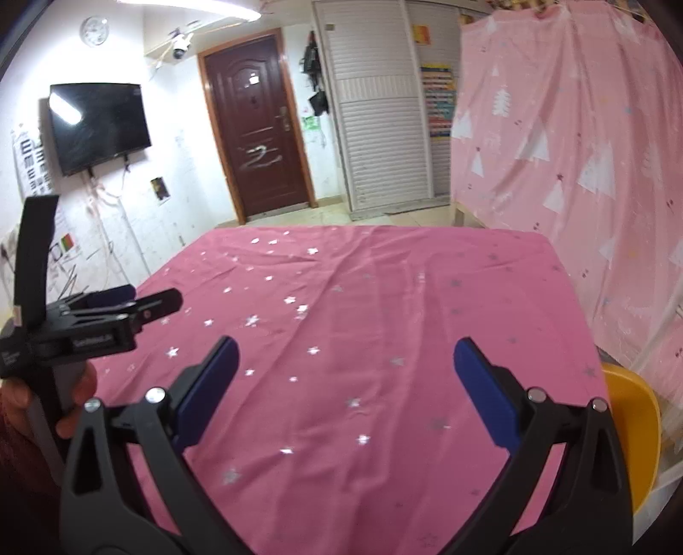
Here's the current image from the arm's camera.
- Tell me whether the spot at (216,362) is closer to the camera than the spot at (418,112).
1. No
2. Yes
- 2.
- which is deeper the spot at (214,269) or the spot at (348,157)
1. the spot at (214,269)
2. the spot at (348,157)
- 2.
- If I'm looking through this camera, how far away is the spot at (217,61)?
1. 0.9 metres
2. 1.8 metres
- 2.
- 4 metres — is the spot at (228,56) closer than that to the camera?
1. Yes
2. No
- 1.
